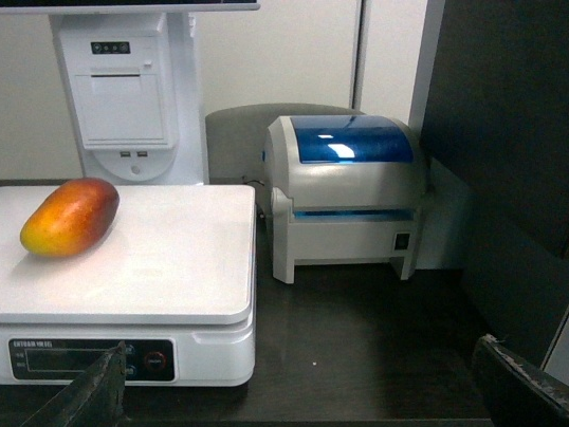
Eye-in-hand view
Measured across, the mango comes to 5.9 centimeters.
